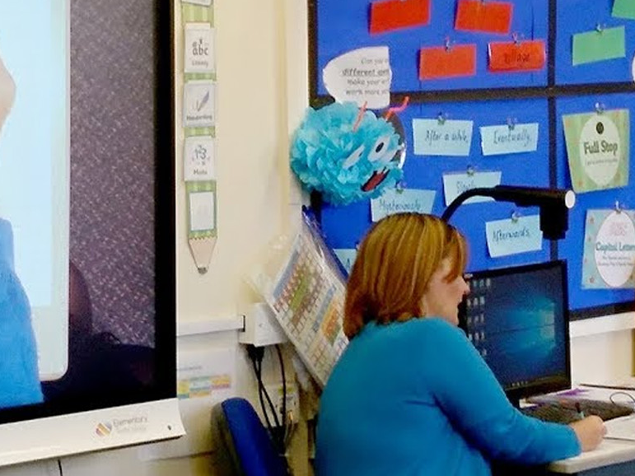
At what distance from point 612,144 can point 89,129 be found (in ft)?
5.34

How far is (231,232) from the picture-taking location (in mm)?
3395

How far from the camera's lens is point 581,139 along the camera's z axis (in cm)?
416

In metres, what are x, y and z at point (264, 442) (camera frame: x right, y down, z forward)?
(-0.10, 0.39, 3.25)

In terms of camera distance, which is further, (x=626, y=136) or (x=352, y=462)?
(x=626, y=136)

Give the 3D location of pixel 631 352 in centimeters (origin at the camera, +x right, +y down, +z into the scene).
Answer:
(78, 29, 438)

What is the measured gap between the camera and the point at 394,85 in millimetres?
3666

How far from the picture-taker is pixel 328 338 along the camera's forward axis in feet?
11.4

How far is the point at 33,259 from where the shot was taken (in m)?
3.00

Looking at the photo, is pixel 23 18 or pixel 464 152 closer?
pixel 23 18

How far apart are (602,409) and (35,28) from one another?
1.51 m

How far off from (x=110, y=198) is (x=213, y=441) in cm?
56

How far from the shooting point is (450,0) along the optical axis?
3800mm

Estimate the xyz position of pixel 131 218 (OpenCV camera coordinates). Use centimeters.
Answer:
(-34, -4, 314)

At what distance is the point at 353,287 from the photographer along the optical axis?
316cm

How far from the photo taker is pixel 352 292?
3.17m

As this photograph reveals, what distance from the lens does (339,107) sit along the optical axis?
3.45m

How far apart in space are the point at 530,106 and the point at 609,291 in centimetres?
55

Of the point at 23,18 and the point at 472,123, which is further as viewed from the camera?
the point at 472,123

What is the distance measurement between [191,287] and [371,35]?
0.69 metres

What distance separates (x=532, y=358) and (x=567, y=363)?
0.14m
